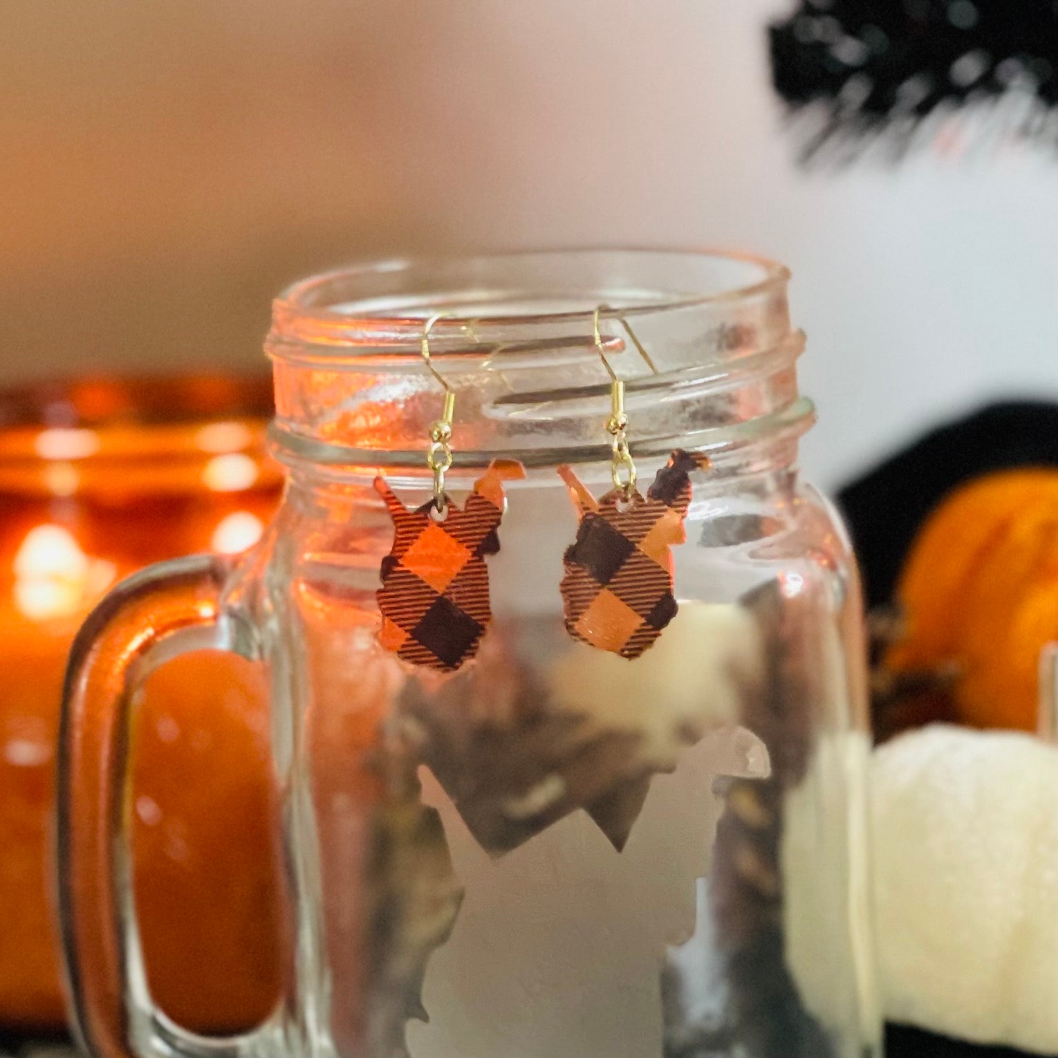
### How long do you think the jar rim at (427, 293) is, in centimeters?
6.7

